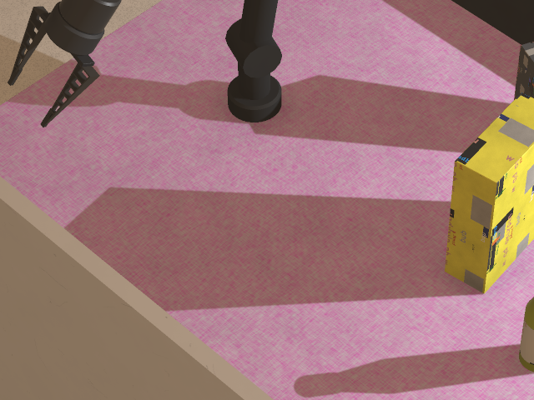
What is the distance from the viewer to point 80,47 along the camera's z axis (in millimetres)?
2637

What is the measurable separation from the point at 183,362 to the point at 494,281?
34.57 inches

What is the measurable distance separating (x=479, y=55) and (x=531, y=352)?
2.008ft

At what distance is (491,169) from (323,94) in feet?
1.586

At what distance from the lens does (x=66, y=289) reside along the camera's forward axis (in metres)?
2.035

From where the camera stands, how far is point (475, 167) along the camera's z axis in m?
2.533

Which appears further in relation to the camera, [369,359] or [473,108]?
[473,108]

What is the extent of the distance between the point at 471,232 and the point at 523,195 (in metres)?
0.088

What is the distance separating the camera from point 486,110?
292.2 cm

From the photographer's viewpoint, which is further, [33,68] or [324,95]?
[33,68]

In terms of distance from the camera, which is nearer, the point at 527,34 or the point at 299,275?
the point at 299,275

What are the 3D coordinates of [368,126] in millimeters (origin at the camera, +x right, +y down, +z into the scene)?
(152, -111, 2903)

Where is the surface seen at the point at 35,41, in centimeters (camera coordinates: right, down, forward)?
(-32.4, -22.3, 270.5)

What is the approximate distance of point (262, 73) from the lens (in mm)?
2842

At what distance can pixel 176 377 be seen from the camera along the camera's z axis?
1.947m

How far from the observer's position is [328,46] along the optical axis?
3.020 m

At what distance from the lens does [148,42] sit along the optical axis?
303.1 cm

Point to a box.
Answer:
(493, 198)
